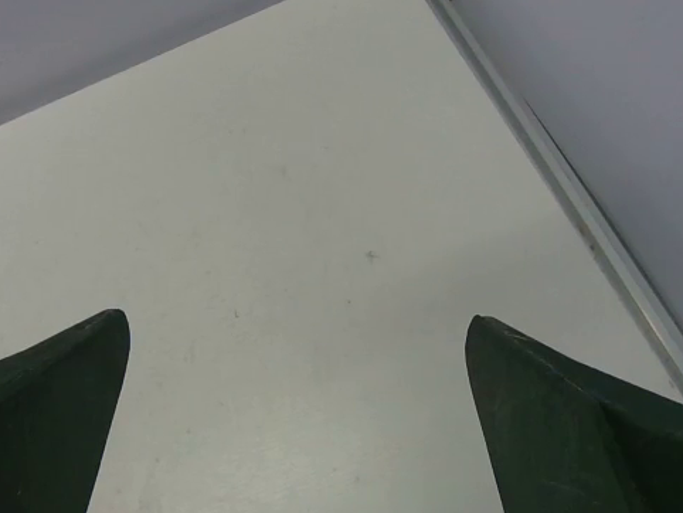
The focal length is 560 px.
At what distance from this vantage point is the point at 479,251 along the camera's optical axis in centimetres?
52.7

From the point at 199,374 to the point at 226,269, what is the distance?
0.351 feet

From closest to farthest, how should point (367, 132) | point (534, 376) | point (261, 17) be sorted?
point (534, 376) < point (367, 132) < point (261, 17)

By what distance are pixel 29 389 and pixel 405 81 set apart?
1.903ft

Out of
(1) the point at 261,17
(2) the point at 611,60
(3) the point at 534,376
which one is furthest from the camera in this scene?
(1) the point at 261,17

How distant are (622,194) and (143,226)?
476mm

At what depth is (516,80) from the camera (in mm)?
603

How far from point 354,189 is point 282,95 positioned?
0.15 metres

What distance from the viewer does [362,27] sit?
0.66 metres

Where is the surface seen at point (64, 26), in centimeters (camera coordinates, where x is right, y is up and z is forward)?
(-33.6, 28.0, 65.1)

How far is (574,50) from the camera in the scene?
50.2 cm

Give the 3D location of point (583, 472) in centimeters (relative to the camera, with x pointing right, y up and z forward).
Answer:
(3.8, -3.4, 9.0)

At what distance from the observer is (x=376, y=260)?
21.22 inches

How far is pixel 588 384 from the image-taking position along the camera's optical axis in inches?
3.81

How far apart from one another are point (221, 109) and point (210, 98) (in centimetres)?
2.4

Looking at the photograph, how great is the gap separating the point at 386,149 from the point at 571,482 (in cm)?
51.4

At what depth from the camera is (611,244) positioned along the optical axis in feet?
1.71

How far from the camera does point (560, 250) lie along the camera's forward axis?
0.52 meters

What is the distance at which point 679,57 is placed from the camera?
15.52 inches

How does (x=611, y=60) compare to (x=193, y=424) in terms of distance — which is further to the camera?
(x=193, y=424)

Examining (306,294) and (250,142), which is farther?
(250,142)

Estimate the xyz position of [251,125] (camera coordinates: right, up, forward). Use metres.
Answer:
(-0.102, 0.148, 0.625)

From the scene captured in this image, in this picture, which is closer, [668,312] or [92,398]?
[92,398]
